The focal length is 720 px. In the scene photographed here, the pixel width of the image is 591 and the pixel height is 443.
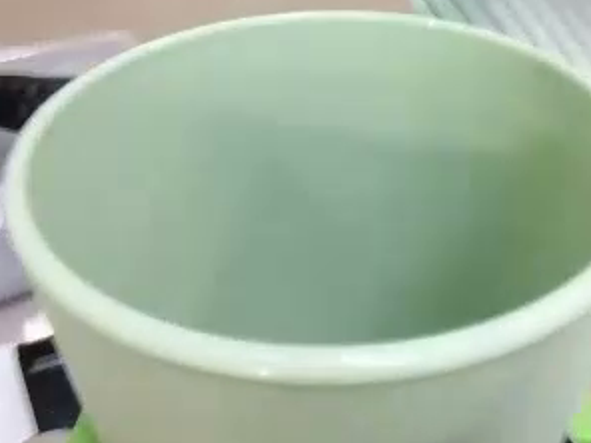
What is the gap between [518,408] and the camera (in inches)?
2.73

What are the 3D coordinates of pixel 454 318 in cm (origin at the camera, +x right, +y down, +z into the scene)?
(3.0, 1.9, 13.5)

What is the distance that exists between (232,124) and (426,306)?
2.02 inches

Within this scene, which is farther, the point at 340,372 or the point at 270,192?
the point at 270,192

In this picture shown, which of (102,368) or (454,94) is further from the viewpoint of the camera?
(454,94)

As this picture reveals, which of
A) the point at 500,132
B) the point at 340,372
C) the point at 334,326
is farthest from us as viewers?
the point at 334,326

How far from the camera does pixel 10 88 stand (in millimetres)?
273

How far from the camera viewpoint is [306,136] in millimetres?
126

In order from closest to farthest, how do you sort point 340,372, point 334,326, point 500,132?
point 340,372
point 500,132
point 334,326

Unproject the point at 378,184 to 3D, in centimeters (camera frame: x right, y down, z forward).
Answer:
(1.5, -0.7, 13.0)

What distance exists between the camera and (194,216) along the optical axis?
12.5 centimetres

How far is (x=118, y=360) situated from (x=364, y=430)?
2.4 centimetres

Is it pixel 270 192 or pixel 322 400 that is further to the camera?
pixel 270 192

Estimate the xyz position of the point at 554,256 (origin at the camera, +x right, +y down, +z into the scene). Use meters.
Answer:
(0.040, 0.006, 0.108)

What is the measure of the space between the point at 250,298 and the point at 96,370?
0.066m

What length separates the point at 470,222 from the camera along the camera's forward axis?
0.125m

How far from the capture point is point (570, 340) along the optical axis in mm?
67

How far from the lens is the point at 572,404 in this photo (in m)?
0.082

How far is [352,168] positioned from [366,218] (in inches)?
0.41

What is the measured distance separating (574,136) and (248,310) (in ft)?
0.226

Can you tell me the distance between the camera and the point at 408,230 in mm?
133

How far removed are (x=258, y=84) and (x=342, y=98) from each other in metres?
0.015

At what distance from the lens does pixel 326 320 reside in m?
0.144
